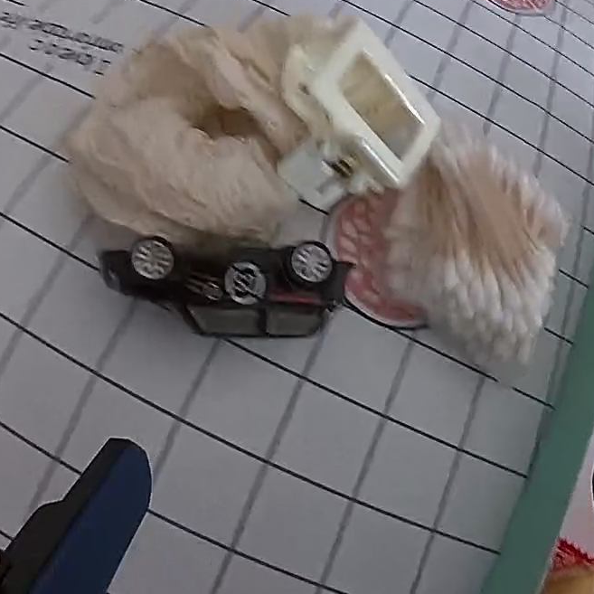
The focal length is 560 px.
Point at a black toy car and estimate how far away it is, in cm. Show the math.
Position in the image: (252, 290)
Edge pixels: (107, 283), (344, 290)
Span in the image = sqrt((344 - 107)**2 + (290 - 283)**2) = 237 px
Physical span ~ 6.7 cm
Distance = focal length * physical span / span in the image = 560 * 6.7 / 237 = 15.8 cm
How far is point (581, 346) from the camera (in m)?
0.203
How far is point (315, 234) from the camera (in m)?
0.195
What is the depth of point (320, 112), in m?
0.160
